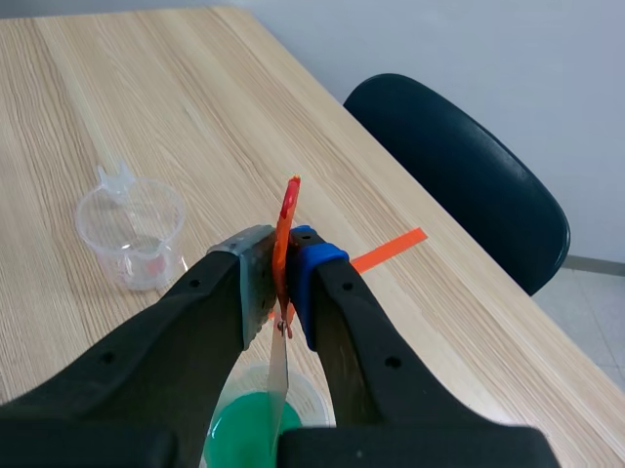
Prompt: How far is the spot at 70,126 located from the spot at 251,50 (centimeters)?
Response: About 35.6 cm, straight-line.

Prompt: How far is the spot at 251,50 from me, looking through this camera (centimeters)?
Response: Roughly 71.8 cm from the viewpoint.

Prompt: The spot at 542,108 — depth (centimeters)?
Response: I'd estimate 98.2 cm.

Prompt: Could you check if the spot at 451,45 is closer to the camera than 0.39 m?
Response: No

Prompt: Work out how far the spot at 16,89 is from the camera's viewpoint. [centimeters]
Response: Maybe 53.2 cm.

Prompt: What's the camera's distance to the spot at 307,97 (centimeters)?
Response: It's roughly 66.2 cm from the lens.

